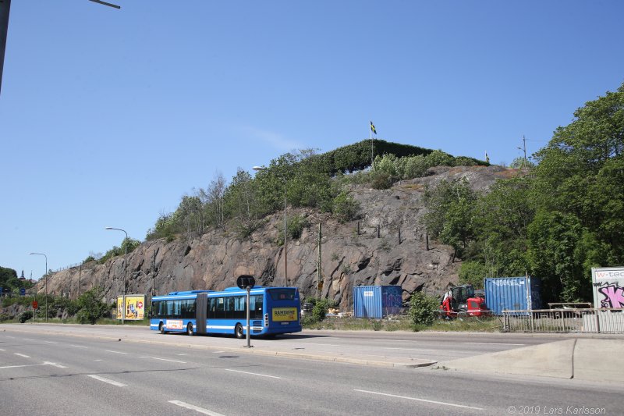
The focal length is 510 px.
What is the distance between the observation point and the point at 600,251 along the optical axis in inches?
1516

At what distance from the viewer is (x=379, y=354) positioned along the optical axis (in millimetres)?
18219

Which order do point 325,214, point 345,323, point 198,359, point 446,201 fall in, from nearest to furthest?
point 198,359 → point 345,323 → point 446,201 → point 325,214

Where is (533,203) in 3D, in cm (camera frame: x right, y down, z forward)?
(1961, -42, 4556)

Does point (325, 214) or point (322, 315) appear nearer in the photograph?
point (322, 315)

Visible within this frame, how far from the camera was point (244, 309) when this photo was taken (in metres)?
31.0

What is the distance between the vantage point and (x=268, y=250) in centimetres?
6650

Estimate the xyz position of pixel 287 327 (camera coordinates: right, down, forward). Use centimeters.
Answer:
(-143, 696, 2997)

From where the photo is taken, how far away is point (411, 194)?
227 ft

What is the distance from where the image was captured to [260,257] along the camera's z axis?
6638 cm

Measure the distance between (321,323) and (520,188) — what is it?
2512 cm

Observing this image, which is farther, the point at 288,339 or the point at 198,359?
the point at 288,339

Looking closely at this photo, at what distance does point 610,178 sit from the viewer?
40562 mm

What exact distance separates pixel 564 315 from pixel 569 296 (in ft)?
40.5

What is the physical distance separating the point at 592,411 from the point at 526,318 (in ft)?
70.7

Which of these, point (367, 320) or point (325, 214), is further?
point (325, 214)

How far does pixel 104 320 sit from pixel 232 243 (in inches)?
800

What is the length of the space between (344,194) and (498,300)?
32.6 metres

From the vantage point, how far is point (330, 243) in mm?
60781

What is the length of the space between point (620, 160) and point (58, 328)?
193ft

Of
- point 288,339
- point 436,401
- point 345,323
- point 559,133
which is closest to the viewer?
point 436,401

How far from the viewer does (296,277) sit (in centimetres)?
6034

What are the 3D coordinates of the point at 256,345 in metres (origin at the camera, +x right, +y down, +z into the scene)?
(-2.72, 6.70, 25.09)
